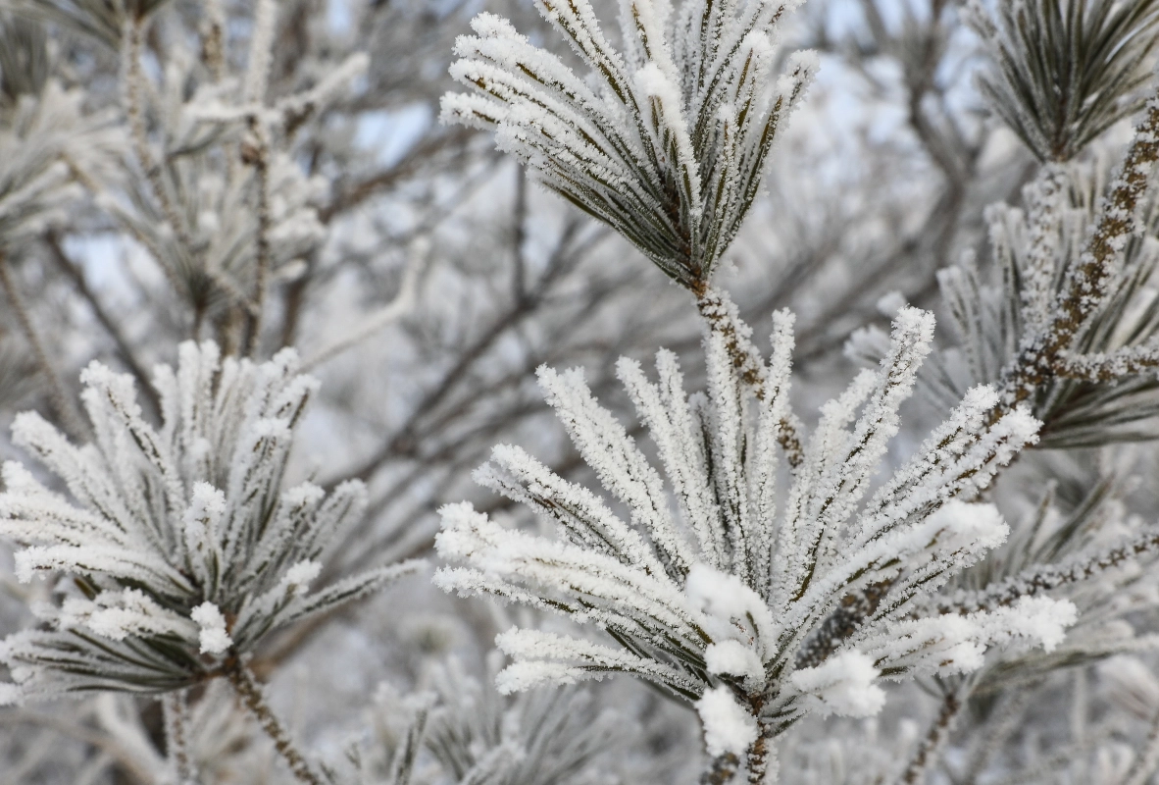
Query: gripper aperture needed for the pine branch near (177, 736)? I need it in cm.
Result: 0.5 centimetres
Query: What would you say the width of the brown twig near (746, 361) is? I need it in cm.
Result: 0.5 centimetres
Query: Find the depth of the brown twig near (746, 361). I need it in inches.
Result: 7.6 inches
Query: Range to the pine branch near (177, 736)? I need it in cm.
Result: 24.6 centimetres
